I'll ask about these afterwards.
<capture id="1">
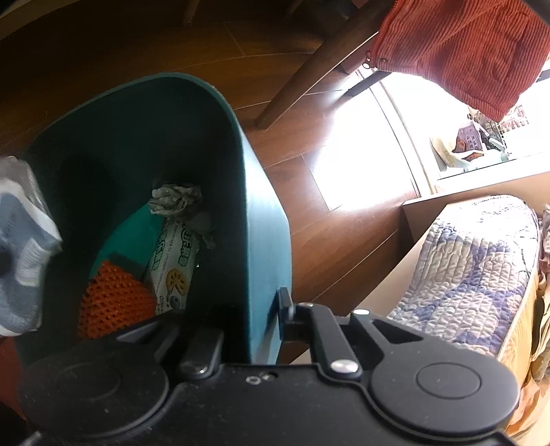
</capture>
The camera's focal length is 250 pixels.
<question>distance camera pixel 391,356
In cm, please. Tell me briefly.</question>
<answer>The distance between the lens and pixel 391,356 is 5.8cm.</answer>
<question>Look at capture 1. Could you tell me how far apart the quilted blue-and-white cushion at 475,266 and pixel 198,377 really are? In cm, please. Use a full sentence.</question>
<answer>The estimated distance from pixel 198,377 to the quilted blue-and-white cushion at 475,266 is 23.6cm.</answer>
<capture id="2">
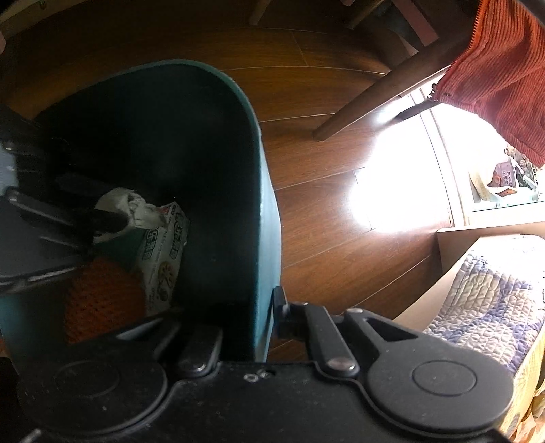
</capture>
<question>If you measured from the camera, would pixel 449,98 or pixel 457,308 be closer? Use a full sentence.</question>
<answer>Of pixel 449,98 and pixel 457,308, the shallower in depth is pixel 449,98.</answer>
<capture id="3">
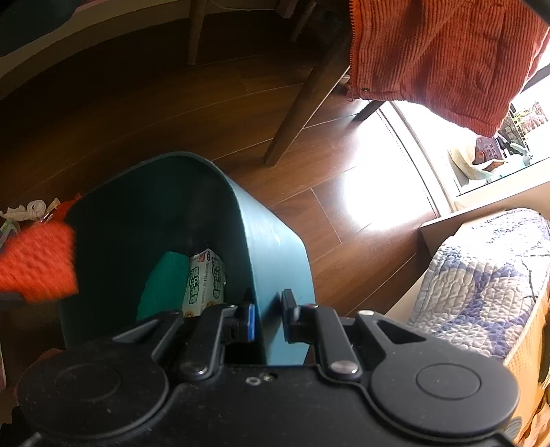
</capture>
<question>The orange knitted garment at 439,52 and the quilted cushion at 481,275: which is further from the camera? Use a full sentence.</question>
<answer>Ranking the orange knitted garment at 439,52 and the quilted cushion at 481,275 by depth, the farther comes out as the quilted cushion.</answer>
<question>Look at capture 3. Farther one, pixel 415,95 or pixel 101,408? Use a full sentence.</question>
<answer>Out of pixel 415,95 and pixel 101,408, the one further from the camera is pixel 415,95.</answer>
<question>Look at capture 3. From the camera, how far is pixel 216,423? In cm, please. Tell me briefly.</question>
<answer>Measured from the camera, pixel 216,423 is 3.9cm away.</answer>
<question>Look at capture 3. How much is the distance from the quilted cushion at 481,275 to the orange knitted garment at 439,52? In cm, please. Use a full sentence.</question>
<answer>The quilted cushion at 481,275 and the orange knitted garment at 439,52 sit about 18.5cm from each other.</answer>
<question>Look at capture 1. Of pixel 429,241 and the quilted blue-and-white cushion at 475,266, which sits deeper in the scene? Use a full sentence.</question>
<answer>As for pixel 429,241 and the quilted blue-and-white cushion at 475,266, the farther away is pixel 429,241.</answer>
